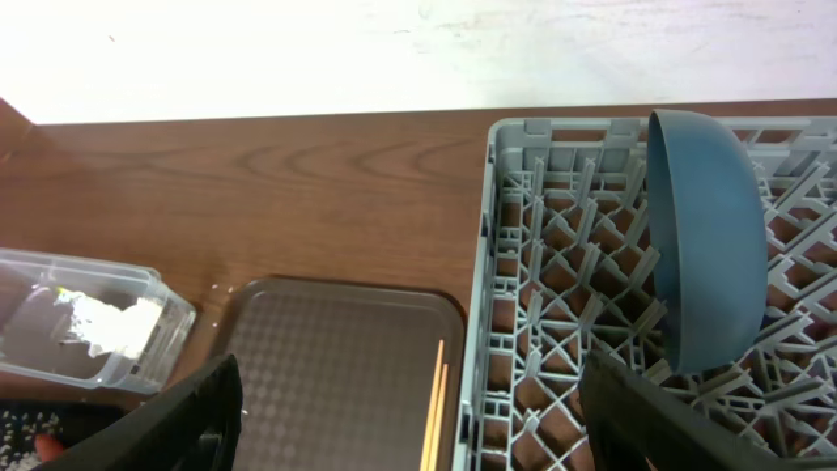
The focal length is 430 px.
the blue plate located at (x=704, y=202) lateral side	right
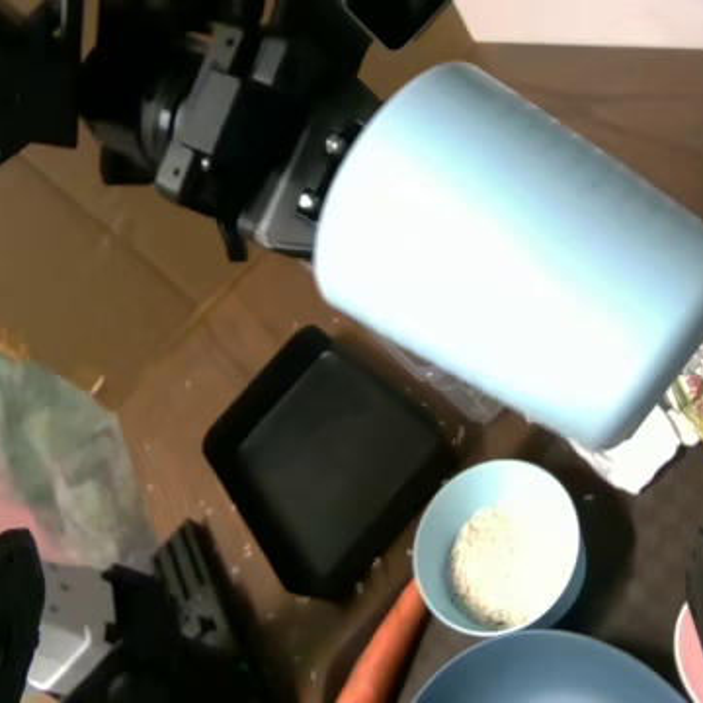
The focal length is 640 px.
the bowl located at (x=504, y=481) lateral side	right
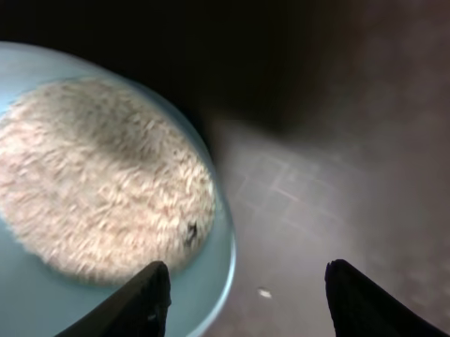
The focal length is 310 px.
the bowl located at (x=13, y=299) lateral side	left
